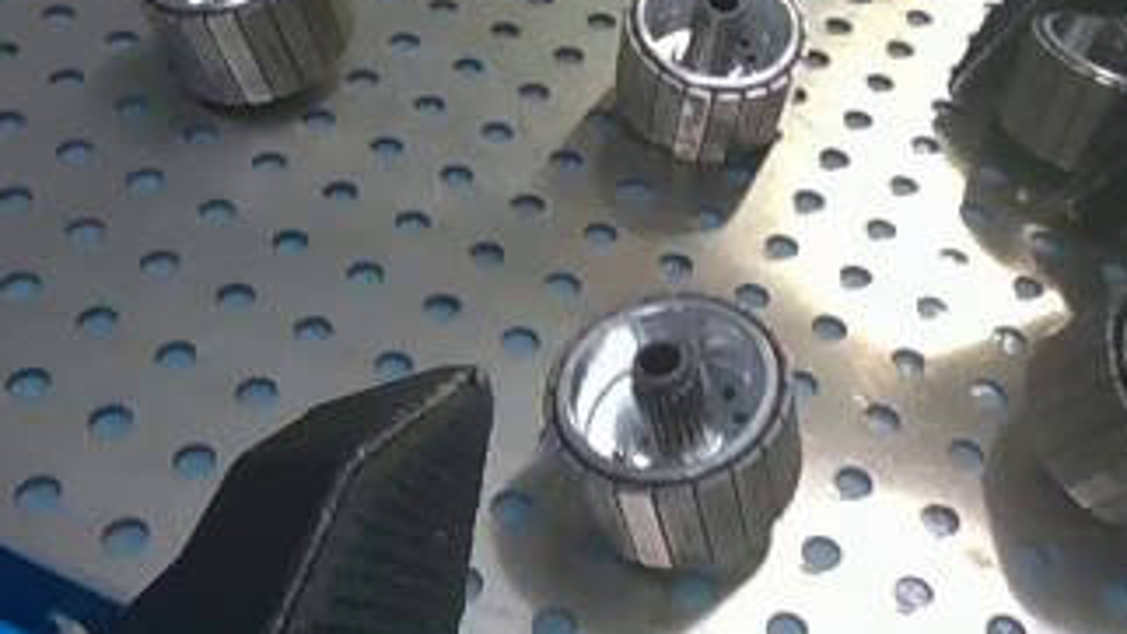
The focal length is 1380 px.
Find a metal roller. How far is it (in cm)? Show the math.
Position in the image: (666, 397)
Endpoints: (673, 295), (673, 569)
Apparent size = 569 - 295 = 274 px
True size ≈ 4.0 cm
Distance from the camera = focal length * true size / apparent size = 1380 * 4.0 / 274 = 20.1 cm
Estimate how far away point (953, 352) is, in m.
0.247
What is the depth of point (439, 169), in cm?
25.7
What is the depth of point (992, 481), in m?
0.227
